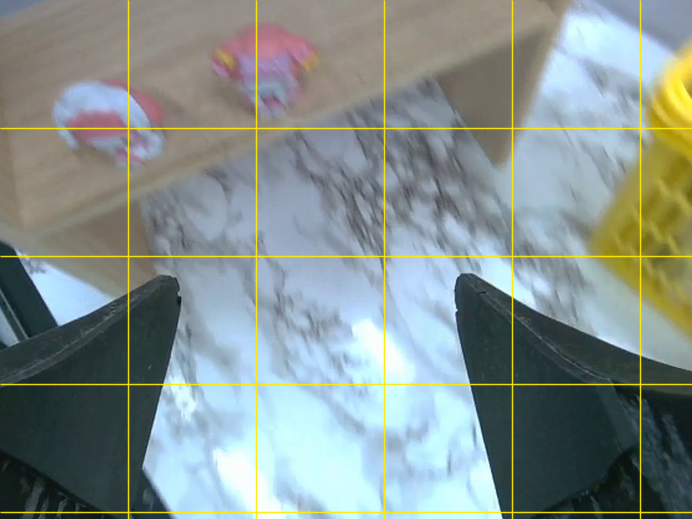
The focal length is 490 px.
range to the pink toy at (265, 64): 0.268 m
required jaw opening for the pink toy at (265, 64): 0.051 m
